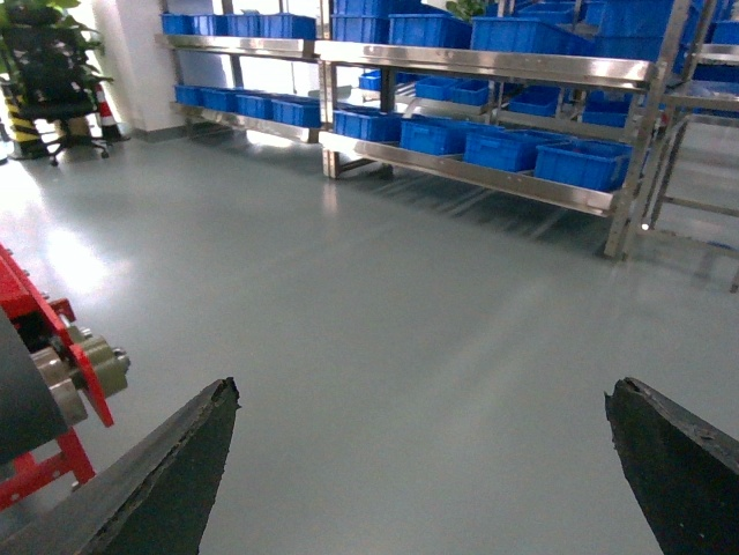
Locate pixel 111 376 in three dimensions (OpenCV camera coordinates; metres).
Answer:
(-0.273, 0.091, 0.475)

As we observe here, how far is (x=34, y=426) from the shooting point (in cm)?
42.7

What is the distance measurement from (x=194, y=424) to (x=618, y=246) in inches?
104.00

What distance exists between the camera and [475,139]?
2.497 metres

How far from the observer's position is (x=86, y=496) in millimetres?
64

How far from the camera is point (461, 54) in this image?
2272 mm

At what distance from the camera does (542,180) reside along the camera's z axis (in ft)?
7.479

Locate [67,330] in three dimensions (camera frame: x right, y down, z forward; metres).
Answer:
(-0.328, 0.045, 0.490)

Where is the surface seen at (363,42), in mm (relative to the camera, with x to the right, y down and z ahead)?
(-81, -1414, 2659)

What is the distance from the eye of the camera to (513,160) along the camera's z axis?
2.391m

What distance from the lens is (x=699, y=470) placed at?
2.96 inches

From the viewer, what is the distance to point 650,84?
192.9 centimetres

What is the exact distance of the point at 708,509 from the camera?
2.90 inches

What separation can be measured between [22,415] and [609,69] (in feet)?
7.228

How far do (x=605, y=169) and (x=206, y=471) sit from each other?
2.352 metres
